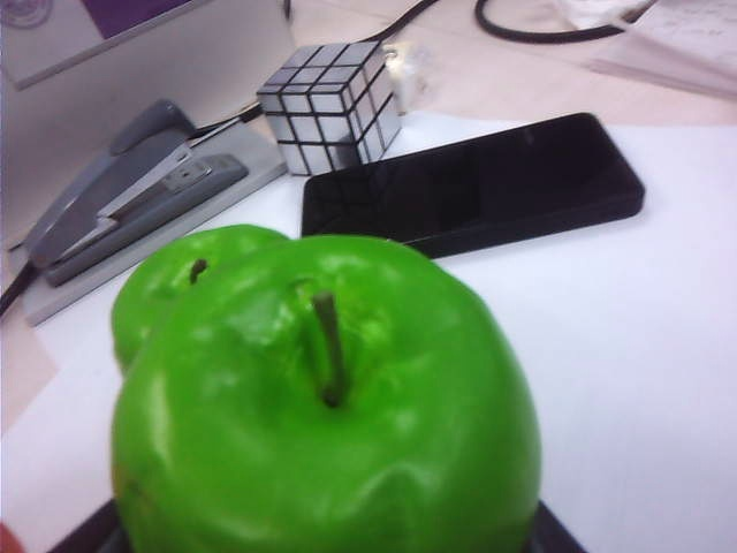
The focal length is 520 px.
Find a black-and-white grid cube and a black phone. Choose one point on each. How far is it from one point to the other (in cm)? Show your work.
Black-and-white grid cube: at (328, 104), depth ≈ 28.4 cm
Black phone: at (554, 175), depth ≈ 25.9 cm
Offset in the image plane ≈ 12.2 cm
Depth offset = 28.4 - 25.9 = 2.5 cm
Straight-line distance = √(offset in the image plane² + depth offset²) = √(12.2² + 2.5²) = 12.5 cm
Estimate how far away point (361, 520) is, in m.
0.07
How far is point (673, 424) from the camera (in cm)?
17.6
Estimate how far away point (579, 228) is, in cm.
24.6
